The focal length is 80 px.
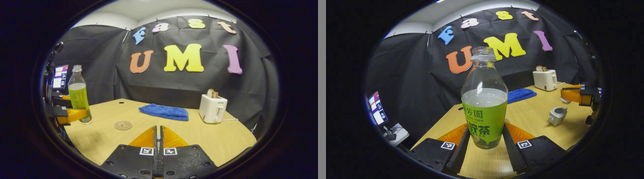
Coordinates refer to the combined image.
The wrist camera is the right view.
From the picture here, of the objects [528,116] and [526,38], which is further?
[526,38]

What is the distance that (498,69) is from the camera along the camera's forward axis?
2.005 ft

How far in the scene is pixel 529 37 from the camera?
49.6 cm

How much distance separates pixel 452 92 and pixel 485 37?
2.198ft

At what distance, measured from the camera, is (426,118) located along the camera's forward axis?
0.586 metres

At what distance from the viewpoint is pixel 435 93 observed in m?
0.740

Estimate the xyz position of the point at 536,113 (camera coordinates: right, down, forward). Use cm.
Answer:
(21.8, 10.6, 26.8)

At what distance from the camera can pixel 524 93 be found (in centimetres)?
47.4

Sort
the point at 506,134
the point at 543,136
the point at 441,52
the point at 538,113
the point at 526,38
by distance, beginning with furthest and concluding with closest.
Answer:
the point at 441,52 > the point at 526,38 > the point at 538,113 > the point at 506,134 > the point at 543,136

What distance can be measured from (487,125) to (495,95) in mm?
46

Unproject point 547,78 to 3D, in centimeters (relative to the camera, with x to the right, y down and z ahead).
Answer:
(40.1, -9.1, 38.9)

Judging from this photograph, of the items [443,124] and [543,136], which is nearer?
[543,136]

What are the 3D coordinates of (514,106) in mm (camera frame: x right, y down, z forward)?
(155, 94, 394)

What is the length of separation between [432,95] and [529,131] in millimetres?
868

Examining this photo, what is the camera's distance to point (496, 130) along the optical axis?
104 millimetres

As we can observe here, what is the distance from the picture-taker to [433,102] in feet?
2.315

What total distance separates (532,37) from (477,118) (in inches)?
34.08

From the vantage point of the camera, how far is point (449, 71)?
69.1cm

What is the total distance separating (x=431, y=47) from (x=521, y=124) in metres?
1.085

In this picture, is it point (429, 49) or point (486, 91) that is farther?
point (429, 49)

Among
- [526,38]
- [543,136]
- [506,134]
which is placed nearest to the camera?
[543,136]

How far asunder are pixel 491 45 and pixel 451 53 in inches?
15.25

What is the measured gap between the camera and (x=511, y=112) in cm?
35.3
